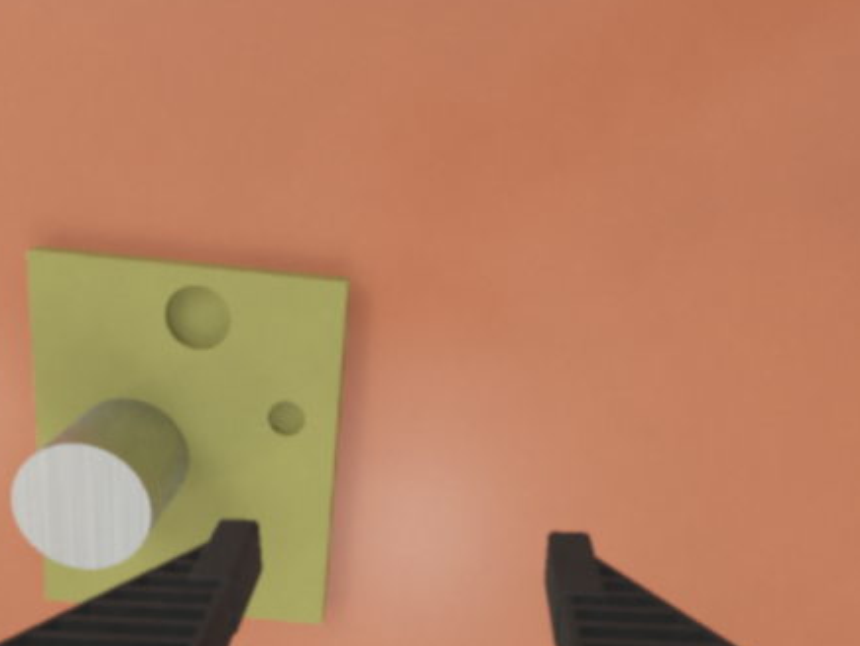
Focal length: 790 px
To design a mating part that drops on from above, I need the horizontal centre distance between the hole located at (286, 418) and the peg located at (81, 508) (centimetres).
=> Around 5.5cm
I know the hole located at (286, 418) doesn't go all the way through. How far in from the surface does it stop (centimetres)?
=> Around 0.4cm
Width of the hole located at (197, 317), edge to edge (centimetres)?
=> Around 2.1cm
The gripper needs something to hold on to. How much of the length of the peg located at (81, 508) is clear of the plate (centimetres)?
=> Around 4.1cm
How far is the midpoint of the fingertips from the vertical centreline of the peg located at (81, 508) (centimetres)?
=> Around 9.5cm
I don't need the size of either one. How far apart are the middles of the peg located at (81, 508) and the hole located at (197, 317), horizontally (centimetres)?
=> Around 5.4cm
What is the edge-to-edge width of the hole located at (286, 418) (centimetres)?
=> Around 1.2cm
